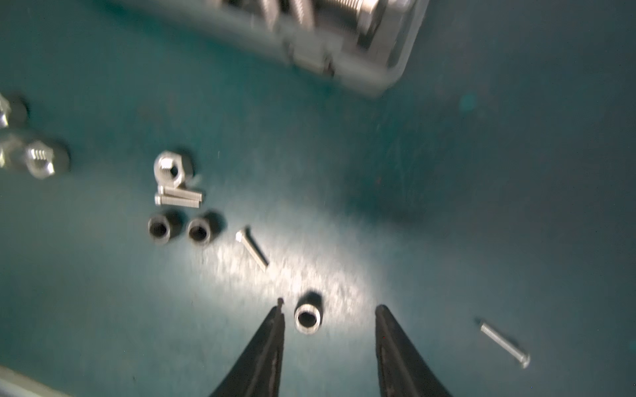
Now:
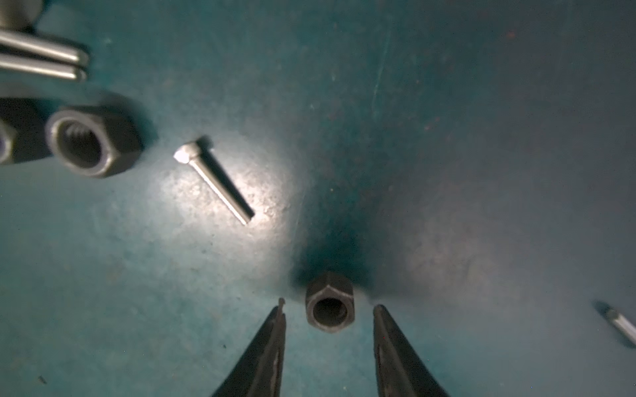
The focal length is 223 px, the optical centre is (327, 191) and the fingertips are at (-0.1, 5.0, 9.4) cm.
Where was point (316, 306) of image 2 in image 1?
[300, 315]
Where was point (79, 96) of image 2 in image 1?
[198, 212]
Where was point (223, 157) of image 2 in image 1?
[256, 235]
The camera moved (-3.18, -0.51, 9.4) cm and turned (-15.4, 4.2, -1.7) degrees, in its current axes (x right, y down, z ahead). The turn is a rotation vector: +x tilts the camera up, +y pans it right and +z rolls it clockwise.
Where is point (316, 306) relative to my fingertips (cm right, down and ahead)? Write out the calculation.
Match in image 1: (300, 315)
Lens distortion: small, but non-square pixels can throw off triangulation
Depth by eye ≈ 9.9 cm
Right of the camera ≈ -0.5 cm
Down from the camera ≈ 4.8 cm
Offset = (right, down, depth) − fingertips = (-0.5, 4.8, 9.9) − (-0.1, 5.0, 9.4) = (-0.4, -0.2, 0.5) cm
Between the fingers? maybe
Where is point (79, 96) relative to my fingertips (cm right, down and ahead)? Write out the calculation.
Match in image 1: (198, 212)
Lens distortion: small
Corrected for the turn = (198, 212) rotated by (15.4, -4.2, 1.7) degrees = (173, 147)
Shift in x = 173 − 79 = 94 px
Pixels from centre = 173 − 327 = -154 px
Depth = (focal length × move right − pixels from centre × move ahead) / shift = (223 × (-3.18) − (-154) × 9.4) / 94 = (-709.14 − (-1447.6)) / 94 = 738.46 / 94 = 7.9 cm
Right of the camera ≈ -8.8 cm
Down from the camera ≈ -3.2 cm
Offset = (right, down, depth) − fingertips = (-8.8, -3.2, 7.9) − (-0.1, 5.0, 9.4) = (-8.7, -8.2, -1.5) cm
Between the fingers? no
